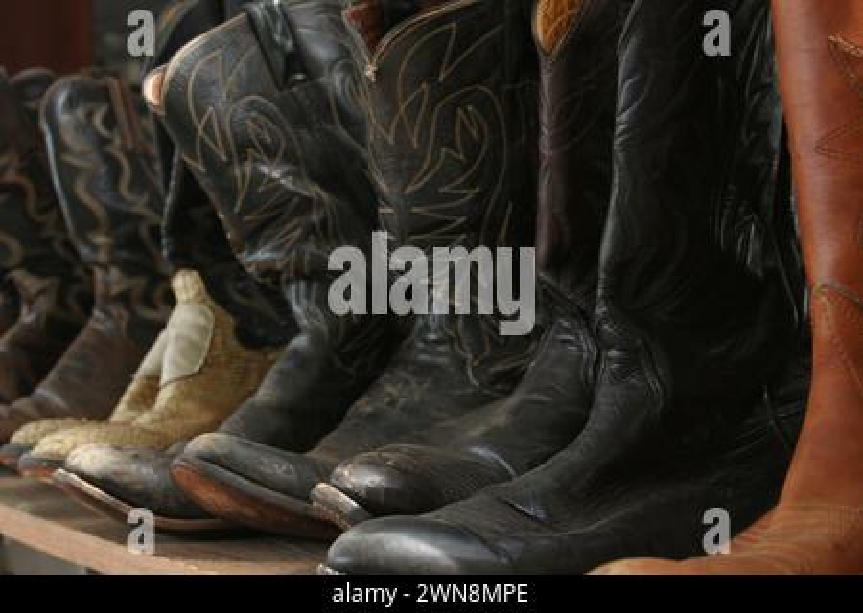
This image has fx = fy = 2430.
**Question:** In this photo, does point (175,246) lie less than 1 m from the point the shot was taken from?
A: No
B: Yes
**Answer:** A

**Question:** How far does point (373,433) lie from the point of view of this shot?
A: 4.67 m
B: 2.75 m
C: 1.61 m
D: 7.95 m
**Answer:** C

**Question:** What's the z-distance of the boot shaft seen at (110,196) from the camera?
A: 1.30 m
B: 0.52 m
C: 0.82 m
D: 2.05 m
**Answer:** D

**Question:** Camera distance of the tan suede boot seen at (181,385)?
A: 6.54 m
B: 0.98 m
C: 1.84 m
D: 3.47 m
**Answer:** C

